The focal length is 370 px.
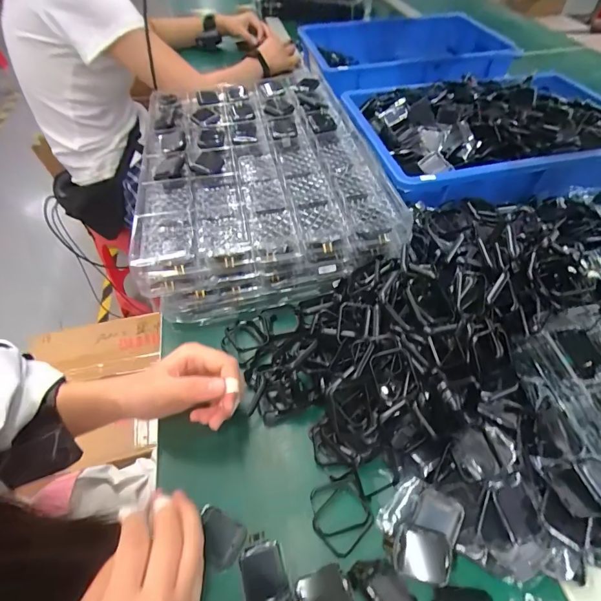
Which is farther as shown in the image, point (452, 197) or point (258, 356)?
point (452, 197)

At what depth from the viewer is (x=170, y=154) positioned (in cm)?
51.5

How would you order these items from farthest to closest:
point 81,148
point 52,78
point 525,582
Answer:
point 81,148
point 52,78
point 525,582

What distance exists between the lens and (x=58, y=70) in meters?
0.701

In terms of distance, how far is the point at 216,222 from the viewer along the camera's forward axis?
17.04 inches

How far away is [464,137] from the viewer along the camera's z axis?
20.58 inches

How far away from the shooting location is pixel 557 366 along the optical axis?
0.370m

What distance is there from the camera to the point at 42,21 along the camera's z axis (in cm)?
63.8

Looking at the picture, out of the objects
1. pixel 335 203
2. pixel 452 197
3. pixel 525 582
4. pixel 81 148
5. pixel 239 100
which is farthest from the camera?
pixel 81 148

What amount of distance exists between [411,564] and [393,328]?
0.184m

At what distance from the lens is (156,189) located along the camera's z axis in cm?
47.6

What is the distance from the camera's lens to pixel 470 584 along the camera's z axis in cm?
27.6

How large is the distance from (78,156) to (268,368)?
0.756m

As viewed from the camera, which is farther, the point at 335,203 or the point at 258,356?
the point at 335,203

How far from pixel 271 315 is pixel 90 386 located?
0.639 feet

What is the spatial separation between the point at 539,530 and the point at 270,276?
325mm

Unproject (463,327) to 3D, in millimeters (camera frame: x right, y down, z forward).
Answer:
(154, 26, 352)

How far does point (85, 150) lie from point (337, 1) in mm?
912

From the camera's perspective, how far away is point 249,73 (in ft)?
2.757

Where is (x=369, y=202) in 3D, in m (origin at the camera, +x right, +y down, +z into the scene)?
(0.082, -0.117, 0.444)

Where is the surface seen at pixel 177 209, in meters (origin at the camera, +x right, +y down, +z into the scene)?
(-0.151, -0.111, 0.455)

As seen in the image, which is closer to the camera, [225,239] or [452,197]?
[225,239]

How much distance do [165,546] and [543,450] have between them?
0.301 meters
